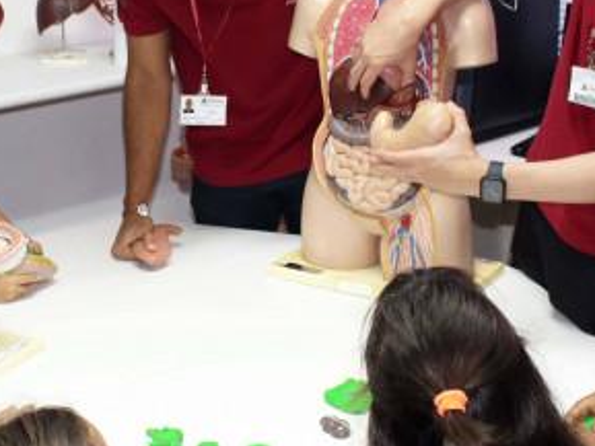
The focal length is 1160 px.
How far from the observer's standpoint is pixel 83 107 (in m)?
3.57

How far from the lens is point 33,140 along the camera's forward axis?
3448 millimetres

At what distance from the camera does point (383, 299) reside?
133 centimetres

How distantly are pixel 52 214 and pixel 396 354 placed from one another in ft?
8.06

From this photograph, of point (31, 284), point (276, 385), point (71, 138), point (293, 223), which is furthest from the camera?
point (71, 138)

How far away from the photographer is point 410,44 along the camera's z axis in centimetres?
199

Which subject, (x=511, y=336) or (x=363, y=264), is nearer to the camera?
(x=511, y=336)

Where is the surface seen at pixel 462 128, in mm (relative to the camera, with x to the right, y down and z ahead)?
(272, -158, 1953)

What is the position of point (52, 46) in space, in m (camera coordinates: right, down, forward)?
(-0.72, -0.52, 3.34)

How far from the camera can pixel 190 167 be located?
2.84m

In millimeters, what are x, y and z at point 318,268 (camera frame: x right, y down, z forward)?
(39, 89, 2299)

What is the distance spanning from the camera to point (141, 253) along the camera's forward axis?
2.37 metres

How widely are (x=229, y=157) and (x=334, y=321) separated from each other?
0.62 m

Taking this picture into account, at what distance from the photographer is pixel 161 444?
1642 millimetres

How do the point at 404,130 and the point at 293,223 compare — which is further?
the point at 293,223

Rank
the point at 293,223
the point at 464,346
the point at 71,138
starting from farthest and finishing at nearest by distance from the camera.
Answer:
the point at 71,138
the point at 293,223
the point at 464,346

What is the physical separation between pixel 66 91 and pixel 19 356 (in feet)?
3.45

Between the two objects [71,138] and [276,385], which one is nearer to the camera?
[276,385]

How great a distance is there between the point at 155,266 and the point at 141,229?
10cm

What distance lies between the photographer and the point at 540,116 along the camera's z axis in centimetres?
349

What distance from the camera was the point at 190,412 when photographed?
1793 millimetres

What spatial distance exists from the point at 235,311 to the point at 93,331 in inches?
10.6

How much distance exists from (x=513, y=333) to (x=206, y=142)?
55.6 inches
